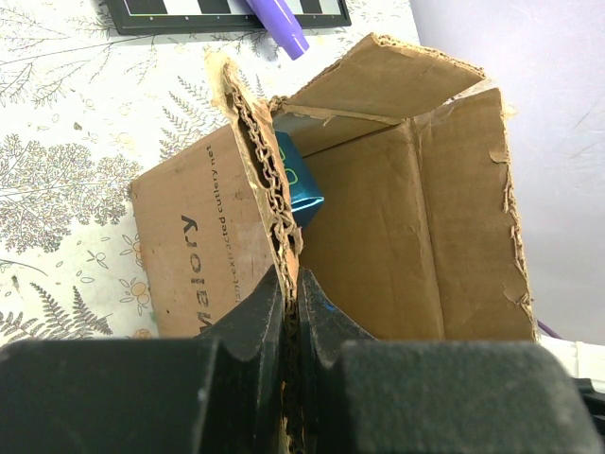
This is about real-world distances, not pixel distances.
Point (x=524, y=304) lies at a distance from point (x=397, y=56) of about 14 centimetres.
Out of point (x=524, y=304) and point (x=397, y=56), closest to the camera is point (x=397, y=56).
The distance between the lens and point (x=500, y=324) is 20 centimetres.
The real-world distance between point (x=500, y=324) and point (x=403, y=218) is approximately 8 centimetres.
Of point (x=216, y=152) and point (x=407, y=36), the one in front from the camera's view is point (x=216, y=152).
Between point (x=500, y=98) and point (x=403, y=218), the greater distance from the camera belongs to point (x=403, y=218).
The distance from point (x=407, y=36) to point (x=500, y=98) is 52 centimetres.
